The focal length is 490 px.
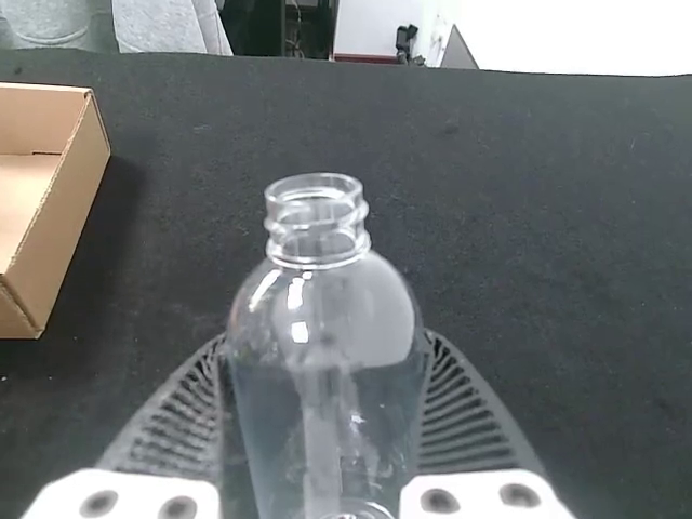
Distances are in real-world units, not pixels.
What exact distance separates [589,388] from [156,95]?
1.205ft

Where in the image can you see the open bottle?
[316,226]

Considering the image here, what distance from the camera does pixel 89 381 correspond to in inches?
9.41

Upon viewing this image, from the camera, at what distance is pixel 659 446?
0.237 meters

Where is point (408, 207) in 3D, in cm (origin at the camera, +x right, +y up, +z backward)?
(4.6, 3.2, -32.9)

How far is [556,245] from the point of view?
12.40 inches

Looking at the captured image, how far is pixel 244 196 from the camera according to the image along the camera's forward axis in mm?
326

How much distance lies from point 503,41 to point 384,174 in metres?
0.757

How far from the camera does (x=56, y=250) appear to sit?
0.263 meters

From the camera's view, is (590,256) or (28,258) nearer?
(28,258)

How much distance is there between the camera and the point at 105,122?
0.370m

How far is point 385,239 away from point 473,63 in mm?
885

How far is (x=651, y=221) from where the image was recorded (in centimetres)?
33.5

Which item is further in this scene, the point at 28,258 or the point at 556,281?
the point at 556,281

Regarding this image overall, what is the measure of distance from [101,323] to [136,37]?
0.505 meters

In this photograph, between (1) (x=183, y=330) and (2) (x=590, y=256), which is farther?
(2) (x=590, y=256)

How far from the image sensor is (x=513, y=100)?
421 millimetres

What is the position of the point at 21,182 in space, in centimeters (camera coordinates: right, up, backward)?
(-20.9, 4.7, -32.2)
